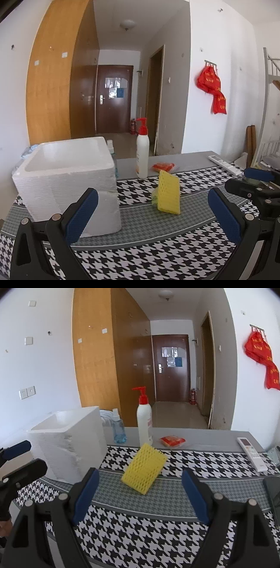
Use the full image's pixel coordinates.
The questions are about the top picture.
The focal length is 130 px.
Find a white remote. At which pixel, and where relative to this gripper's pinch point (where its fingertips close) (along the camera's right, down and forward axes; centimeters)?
(226, 165), offset (37.0, 6.2, 36.6)

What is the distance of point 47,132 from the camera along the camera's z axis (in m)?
1.227

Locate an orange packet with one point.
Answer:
(163, 167)

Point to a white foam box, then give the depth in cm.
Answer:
[70,176], 16.3 cm

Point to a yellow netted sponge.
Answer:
(169, 195)

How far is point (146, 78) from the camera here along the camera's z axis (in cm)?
287.6

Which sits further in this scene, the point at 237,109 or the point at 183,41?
the point at 237,109

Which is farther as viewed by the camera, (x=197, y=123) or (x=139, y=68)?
(x=139, y=68)

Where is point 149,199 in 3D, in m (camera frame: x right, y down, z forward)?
(0.023, 0.163, 0.343)

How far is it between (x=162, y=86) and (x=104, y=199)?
6.920ft

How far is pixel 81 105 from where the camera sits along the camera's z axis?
6.020 feet

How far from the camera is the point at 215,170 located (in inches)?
19.31

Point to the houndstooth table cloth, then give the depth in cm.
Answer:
[143,254], 18.0 cm

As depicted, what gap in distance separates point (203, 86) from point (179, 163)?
1.158 meters

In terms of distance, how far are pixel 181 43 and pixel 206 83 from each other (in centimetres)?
70.2

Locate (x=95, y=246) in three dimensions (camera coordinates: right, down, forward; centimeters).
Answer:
(-9.6, 20.6, 18.8)

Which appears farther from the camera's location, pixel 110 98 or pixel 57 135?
pixel 110 98

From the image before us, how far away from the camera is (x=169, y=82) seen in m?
1.776

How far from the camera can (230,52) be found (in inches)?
50.12

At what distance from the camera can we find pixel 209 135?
1582 millimetres

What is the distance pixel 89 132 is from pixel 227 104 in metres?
2.547

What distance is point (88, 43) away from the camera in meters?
1.623
